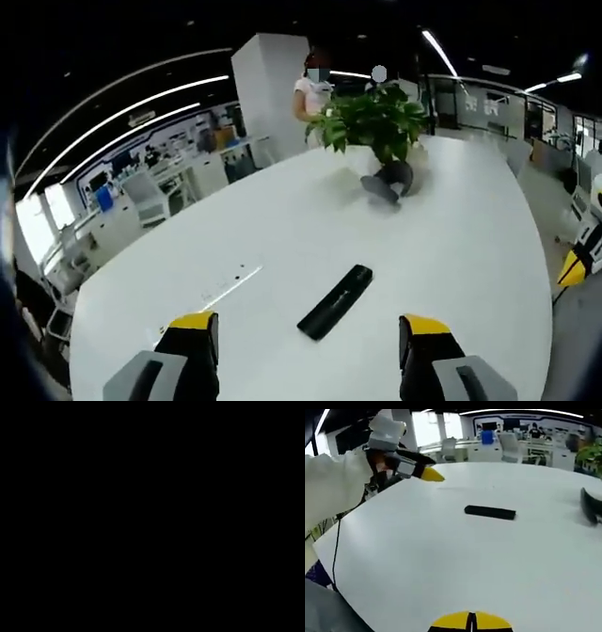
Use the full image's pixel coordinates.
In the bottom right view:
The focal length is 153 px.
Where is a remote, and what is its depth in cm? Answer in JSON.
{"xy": [490, 512], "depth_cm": 42.1}
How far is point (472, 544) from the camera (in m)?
0.336
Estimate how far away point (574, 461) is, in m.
1.818
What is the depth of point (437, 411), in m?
3.916
